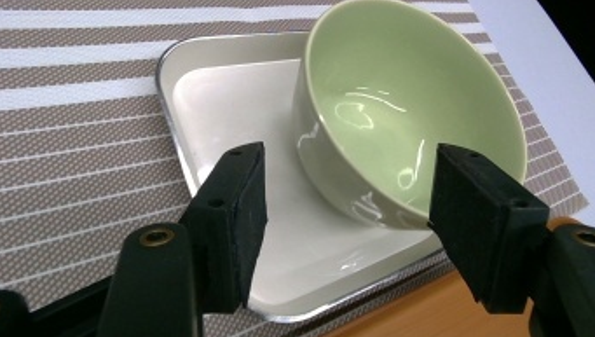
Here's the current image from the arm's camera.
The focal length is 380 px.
Does the surface at (x=27, y=224) sit beyond the 30 centimetres mark from the camera? Yes or no? Answer: no
Does the surface at (x=35, y=184) sit beyond the 10 centimetres mark from the camera? Yes or no? Answer: yes
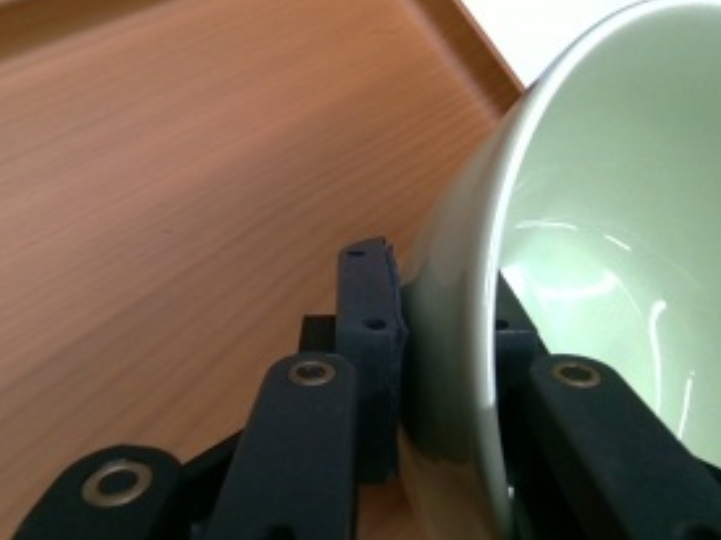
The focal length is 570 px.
Does the surface at (x=329, y=116) sit beyond the 32 centimetres mark from the camera? Yes or no? Answer: no
Does the surface at (x=142, y=536) sit beyond the 2.4 centimetres mark from the camera? Yes or no? Answer: yes
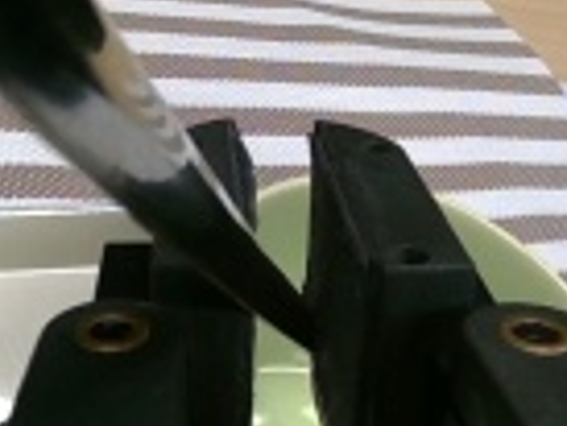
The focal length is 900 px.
Does the surface at (x=395, y=419) sit beyond the 14 centimetres mark from the camera? Yes or no? Answer: no
Does the surface at (x=279, y=80) sit beyond the 46 centimetres mark from the camera? Yes or no? Answer: no
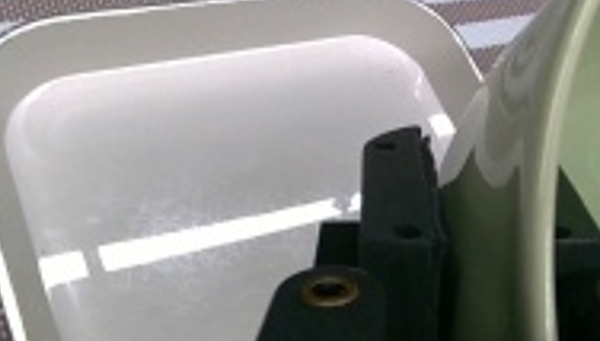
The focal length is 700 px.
Does the surface at (x=97, y=234) sit beyond the 30 centimetres mark from the camera? Yes or no? Answer: no
Does the surface at (x=170, y=122) sit beyond the 30 centimetres mark from the camera? Yes or no? Answer: no
